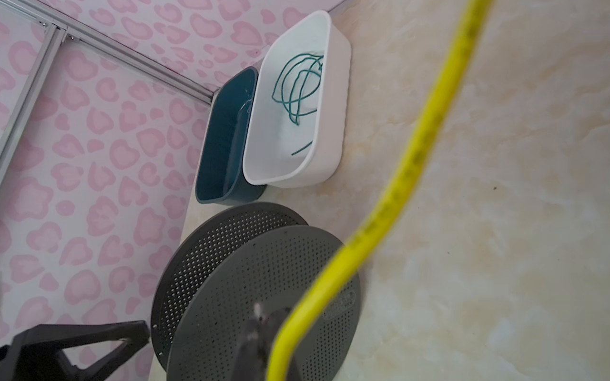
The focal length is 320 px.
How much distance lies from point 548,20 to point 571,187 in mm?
145

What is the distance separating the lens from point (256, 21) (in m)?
0.620

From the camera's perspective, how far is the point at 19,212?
607 mm

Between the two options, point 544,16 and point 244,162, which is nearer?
point 544,16

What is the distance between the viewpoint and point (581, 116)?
273mm

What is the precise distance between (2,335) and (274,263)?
2.250 ft

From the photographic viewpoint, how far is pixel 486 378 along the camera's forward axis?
0.281 metres

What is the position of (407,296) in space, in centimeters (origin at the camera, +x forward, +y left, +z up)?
(33.7, -9.5, -9.4)

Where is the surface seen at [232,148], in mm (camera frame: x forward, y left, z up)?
(664, 158, 84)

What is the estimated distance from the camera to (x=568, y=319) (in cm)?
25.5

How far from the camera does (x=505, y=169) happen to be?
0.302 meters

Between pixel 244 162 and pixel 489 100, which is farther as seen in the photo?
pixel 244 162

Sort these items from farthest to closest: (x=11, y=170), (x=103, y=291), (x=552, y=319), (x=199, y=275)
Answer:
1. (x=103, y=291)
2. (x=11, y=170)
3. (x=199, y=275)
4. (x=552, y=319)

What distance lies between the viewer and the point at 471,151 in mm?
325

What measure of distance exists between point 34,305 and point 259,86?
0.633 meters

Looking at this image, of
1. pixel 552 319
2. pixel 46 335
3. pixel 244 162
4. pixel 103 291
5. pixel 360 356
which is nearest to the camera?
pixel 46 335

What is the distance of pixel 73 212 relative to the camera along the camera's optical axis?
2.214 ft

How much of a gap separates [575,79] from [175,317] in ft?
1.272

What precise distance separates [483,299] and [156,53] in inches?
31.92

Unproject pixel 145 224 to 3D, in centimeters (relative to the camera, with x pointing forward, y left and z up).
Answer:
(78.7, 41.2, -8.1)

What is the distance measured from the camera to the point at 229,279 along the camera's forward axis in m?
0.255

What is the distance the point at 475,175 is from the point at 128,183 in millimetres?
747

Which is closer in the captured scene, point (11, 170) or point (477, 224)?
point (477, 224)
